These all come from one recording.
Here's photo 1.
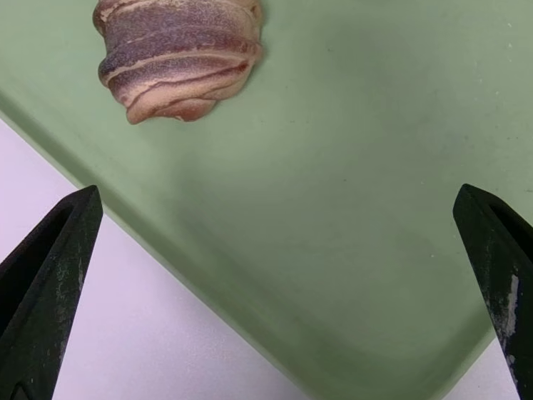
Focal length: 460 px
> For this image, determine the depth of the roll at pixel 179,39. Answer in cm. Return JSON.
{"result_cm": 16.5}
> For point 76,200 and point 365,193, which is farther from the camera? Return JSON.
{"result": "point 365,193"}
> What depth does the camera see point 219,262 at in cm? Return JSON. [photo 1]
{"result_cm": 19.3}
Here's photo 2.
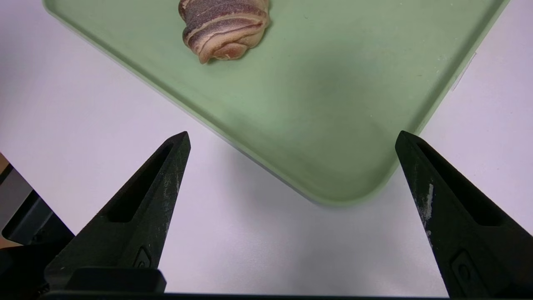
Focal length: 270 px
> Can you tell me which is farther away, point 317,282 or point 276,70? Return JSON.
{"result": "point 276,70"}
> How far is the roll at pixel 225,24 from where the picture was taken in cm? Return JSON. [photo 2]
{"result_cm": 18.4}
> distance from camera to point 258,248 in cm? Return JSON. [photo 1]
{"result_cm": 19.1}
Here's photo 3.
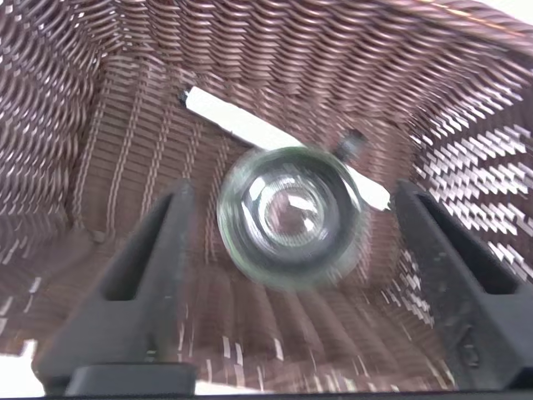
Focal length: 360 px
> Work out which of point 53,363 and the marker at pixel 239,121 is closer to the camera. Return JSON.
{"result": "point 53,363"}
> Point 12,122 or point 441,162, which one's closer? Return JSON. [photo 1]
{"result": "point 441,162"}
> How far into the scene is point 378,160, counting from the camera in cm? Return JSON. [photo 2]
{"result_cm": 17.9}
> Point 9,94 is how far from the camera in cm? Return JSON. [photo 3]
{"result_cm": 17.0}
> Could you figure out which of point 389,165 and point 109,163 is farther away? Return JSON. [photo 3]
{"result": "point 389,165"}
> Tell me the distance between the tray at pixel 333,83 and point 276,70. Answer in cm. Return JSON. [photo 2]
{"result_cm": 4.5}
